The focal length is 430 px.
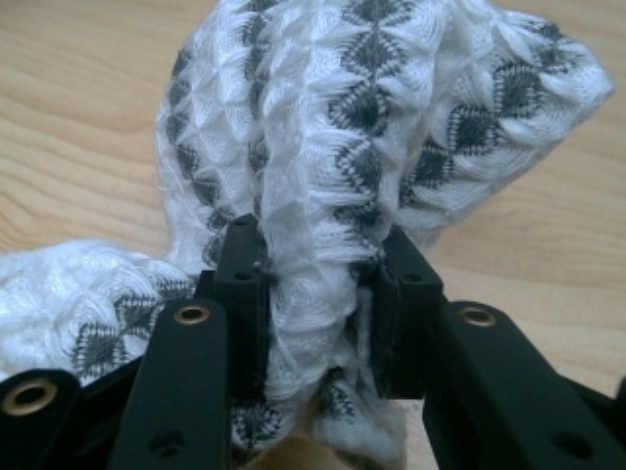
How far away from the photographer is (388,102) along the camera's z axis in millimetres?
69

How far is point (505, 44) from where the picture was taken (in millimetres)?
84

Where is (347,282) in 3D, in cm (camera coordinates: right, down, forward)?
(0.6, 0.8, 7.2)

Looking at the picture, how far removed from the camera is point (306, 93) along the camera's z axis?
0.07 m

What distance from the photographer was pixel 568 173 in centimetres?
19.4

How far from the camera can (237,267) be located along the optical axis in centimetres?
7.5

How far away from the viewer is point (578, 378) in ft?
0.46

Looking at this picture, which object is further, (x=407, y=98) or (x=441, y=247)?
(x=441, y=247)

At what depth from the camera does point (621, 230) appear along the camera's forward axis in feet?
0.58

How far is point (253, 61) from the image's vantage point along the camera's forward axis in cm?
8.6

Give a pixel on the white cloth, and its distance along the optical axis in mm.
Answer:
(370, 126), 69 mm

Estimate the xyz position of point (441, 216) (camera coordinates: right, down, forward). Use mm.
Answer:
(29, -4, 99)

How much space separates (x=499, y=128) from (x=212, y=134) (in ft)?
0.19

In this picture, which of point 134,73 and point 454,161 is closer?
point 454,161

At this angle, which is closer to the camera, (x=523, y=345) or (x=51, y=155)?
(x=523, y=345)

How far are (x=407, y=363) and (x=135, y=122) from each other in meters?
0.17

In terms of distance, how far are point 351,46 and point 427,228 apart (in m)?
0.05
